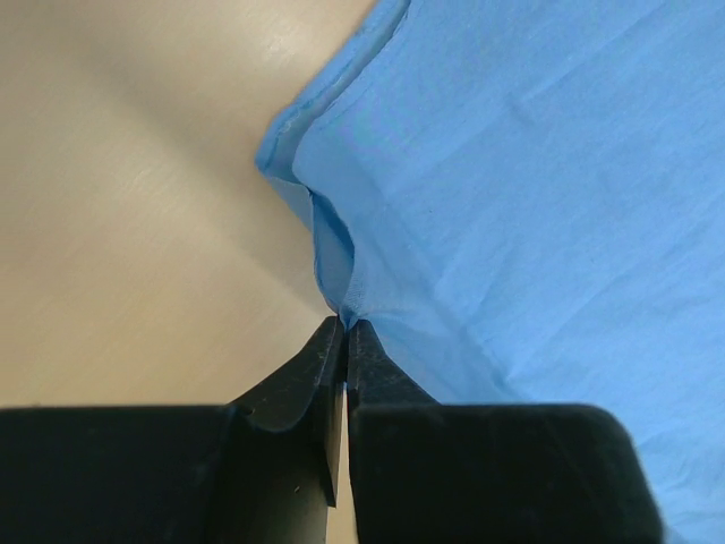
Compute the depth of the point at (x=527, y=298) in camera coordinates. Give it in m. Roughly 0.24 m.
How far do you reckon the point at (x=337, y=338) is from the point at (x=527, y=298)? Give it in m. 0.16 m
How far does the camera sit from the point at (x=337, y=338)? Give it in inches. I'd say 5 in.
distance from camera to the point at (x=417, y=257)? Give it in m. 0.22 m from the camera.
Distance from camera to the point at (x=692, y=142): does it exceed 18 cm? Yes
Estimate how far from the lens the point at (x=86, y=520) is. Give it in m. 0.03 m, roughly.
